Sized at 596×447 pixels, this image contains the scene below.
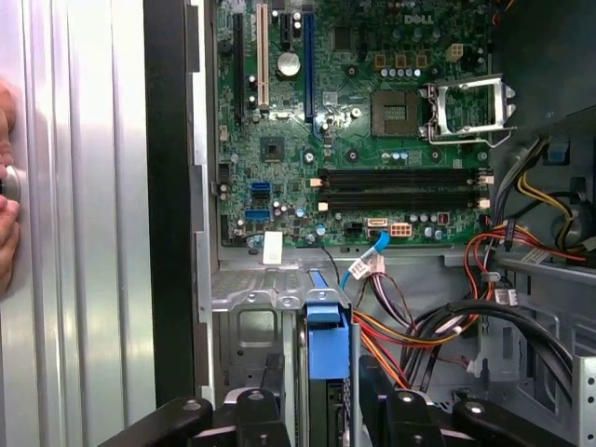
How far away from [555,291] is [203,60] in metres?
0.268

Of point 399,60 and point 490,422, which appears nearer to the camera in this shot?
point 490,422

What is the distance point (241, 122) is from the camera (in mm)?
321

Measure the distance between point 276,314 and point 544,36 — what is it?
1.020ft

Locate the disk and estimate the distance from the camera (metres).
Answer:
[326,344], 0.192 metres

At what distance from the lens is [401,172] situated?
0.326m

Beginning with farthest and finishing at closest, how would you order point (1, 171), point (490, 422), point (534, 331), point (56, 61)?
point (56, 61) → point (1, 171) → point (534, 331) → point (490, 422)

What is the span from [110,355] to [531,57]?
17.58 inches

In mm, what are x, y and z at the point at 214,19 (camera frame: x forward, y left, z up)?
(318, 73, 183)

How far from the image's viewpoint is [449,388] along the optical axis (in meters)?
0.354

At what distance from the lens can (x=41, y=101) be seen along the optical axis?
0.336 metres

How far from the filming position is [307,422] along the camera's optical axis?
19.8 cm

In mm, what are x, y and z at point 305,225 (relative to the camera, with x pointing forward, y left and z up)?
(328, -7, 2)

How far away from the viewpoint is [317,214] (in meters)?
0.329

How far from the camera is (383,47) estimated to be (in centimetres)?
32.6

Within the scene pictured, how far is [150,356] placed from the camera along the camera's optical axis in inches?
13.77

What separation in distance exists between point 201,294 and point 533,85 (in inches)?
11.46

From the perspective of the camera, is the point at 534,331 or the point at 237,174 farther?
the point at 237,174
